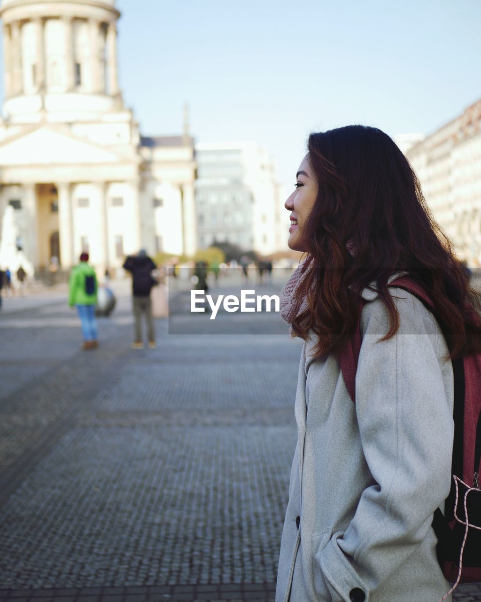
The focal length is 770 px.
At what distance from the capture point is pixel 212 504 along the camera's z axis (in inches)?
201

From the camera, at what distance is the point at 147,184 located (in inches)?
2940

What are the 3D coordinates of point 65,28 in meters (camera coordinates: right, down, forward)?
(-17.00, -26.37, 74.69)

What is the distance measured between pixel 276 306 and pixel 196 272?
18.5m

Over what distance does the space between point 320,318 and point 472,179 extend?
263 feet

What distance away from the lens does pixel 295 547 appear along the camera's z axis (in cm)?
178

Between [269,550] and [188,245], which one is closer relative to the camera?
[269,550]

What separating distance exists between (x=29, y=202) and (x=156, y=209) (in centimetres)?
1203

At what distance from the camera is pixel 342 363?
5.64ft

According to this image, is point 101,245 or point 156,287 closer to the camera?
point 156,287

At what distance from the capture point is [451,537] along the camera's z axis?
1.70 m

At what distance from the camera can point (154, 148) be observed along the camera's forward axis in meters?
74.2

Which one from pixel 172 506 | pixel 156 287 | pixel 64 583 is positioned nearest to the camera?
pixel 64 583

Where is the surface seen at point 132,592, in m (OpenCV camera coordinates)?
(-0.52, 1.41, 3.73)

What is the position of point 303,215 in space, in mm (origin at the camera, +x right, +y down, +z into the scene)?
(150, -204, 1847)

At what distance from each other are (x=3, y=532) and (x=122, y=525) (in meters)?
0.70

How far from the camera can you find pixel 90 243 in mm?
70688

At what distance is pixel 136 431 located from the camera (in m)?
7.21

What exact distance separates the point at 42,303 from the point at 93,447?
26.1 m

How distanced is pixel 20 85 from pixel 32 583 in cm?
7882

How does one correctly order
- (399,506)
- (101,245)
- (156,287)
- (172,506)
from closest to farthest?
(399,506) < (172,506) < (156,287) < (101,245)

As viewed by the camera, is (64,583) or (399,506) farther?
(64,583)

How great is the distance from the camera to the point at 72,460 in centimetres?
621
